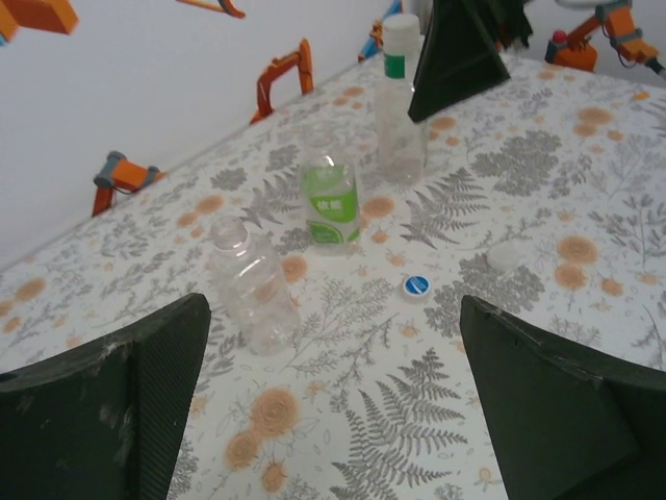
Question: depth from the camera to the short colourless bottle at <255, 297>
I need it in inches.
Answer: About 13.9 inches.

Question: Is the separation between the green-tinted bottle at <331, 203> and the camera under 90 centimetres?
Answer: Yep.

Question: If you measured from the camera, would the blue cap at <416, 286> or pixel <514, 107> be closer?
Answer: The blue cap at <416, 286>.

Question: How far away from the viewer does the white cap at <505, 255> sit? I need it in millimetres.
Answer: About 445 millimetres.

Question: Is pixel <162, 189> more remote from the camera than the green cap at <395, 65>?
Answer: Yep.

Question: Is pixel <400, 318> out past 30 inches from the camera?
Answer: Nope.

